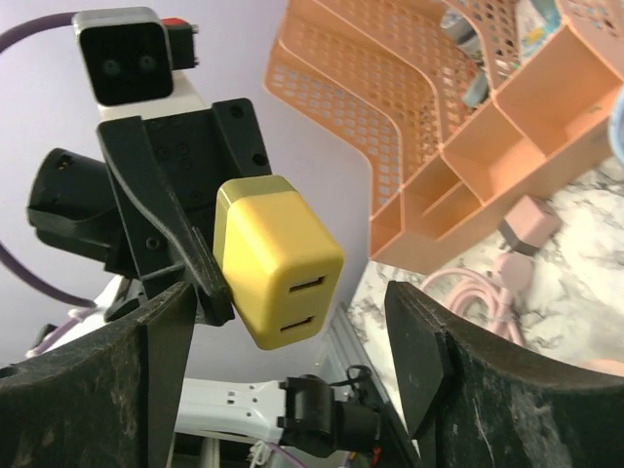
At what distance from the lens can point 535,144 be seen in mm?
379

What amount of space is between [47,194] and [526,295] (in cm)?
40.7

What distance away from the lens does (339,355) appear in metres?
0.771

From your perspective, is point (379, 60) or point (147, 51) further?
point (379, 60)

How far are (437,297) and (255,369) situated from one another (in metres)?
0.458

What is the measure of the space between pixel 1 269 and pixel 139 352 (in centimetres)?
78.2

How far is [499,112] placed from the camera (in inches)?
16.01

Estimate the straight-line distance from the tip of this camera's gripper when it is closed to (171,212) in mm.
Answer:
66

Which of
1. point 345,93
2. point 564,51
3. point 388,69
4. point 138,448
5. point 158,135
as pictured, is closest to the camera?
point 138,448

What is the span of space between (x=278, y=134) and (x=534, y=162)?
0.420 meters

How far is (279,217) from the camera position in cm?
13.0

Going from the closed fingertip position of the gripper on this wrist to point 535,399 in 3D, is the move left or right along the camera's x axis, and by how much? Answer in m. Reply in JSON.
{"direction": "right", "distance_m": 0.036}

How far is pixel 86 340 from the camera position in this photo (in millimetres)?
93

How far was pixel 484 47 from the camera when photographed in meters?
0.431

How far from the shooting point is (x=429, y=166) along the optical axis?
0.481 meters

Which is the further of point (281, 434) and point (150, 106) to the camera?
point (281, 434)

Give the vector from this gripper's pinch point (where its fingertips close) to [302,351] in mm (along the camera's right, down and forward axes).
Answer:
(-12, 221, 713)

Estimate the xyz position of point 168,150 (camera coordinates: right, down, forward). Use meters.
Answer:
(-0.074, -0.043, 0.216)

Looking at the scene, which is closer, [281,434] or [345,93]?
[281,434]

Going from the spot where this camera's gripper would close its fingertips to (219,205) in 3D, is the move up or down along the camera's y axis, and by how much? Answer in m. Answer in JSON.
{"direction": "up", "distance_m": 0.029}

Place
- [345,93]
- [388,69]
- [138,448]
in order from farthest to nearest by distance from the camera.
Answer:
[345,93]
[388,69]
[138,448]

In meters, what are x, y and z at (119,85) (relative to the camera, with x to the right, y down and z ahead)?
(-0.101, -0.078, 0.221)

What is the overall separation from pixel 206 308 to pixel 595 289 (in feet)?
1.078

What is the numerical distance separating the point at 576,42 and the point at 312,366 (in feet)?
2.358

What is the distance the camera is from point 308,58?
1.900 ft

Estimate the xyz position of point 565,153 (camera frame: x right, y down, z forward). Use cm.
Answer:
(21.9, -6.9, 36.2)

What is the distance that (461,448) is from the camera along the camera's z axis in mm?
78
